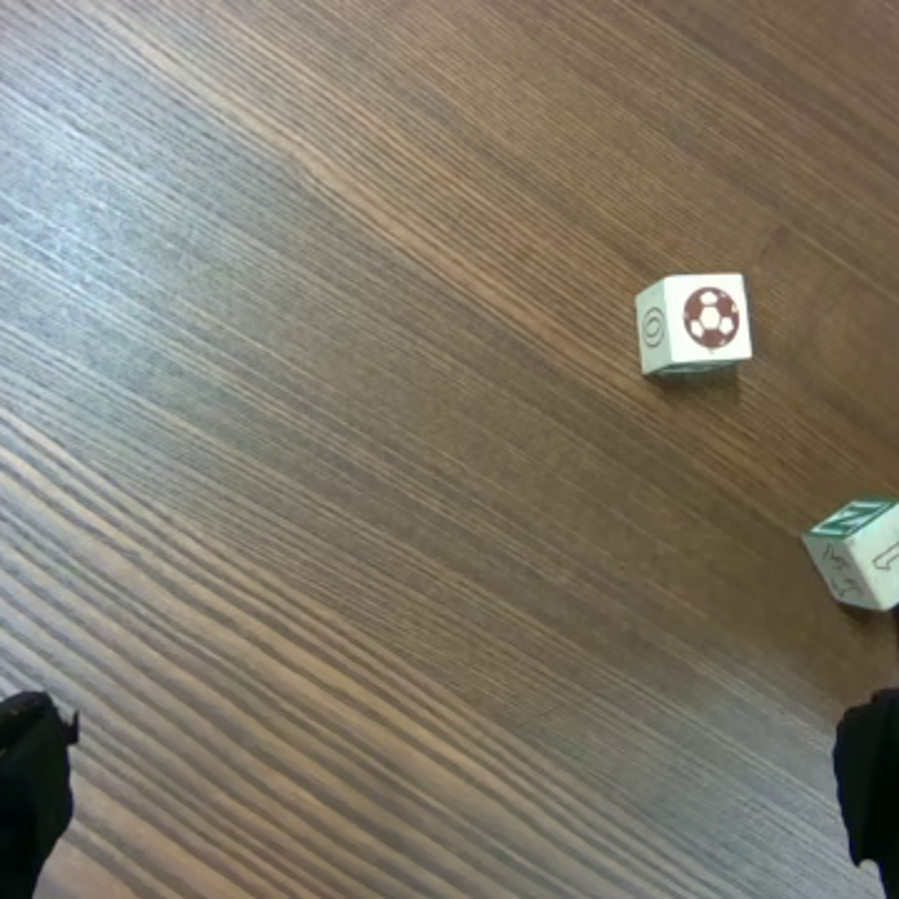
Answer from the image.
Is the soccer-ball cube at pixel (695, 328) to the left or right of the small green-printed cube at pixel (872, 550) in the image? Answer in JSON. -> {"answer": "left"}
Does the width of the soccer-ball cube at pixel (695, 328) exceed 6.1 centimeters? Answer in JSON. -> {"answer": false}
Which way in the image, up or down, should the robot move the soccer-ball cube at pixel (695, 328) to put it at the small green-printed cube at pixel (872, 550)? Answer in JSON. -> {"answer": "down"}
